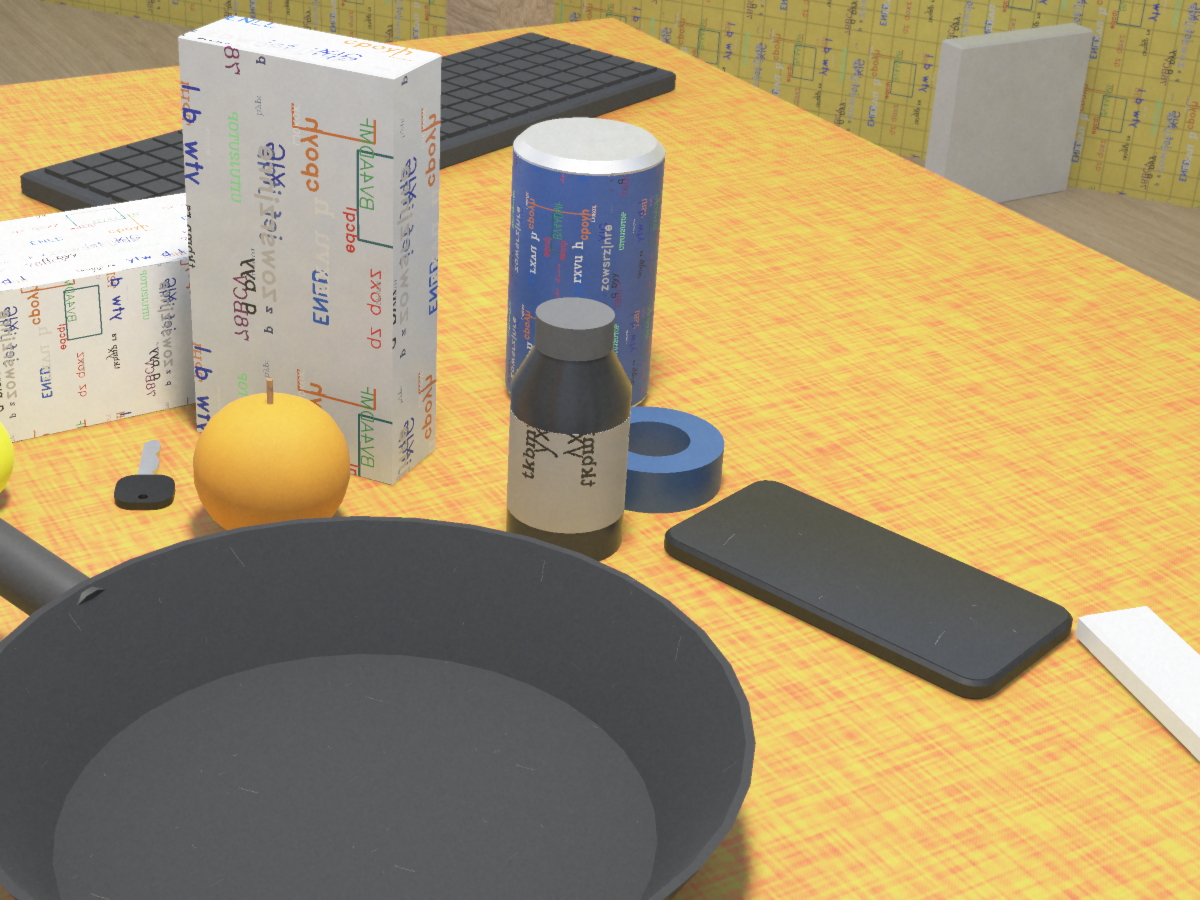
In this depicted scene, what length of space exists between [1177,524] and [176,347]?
435 mm

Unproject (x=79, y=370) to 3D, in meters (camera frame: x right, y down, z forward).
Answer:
(-0.221, -0.034, 0.824)

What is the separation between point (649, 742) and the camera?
636 millimetres

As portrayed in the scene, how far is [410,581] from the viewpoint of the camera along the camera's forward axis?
2.263 ft

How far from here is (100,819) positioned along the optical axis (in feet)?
1.967

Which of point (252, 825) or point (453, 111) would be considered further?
point (453, 111)

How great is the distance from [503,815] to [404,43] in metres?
0.878

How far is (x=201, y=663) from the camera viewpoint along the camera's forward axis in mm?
666

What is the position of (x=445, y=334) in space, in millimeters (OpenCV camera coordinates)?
(-75, -56, 943)

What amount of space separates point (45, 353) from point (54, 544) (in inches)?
3.97

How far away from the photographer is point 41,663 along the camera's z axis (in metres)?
0.619

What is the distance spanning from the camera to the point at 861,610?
0.723 meters

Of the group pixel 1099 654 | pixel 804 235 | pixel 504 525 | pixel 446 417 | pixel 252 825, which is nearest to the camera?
pixel 252 825

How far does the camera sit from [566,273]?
0.832m

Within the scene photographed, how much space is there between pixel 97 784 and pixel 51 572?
76mm

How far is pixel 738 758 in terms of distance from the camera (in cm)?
58.1

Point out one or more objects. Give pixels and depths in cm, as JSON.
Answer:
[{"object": "can", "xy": [586, 232], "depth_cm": 82.2}, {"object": "box", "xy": [315, 229], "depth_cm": 76.8}]
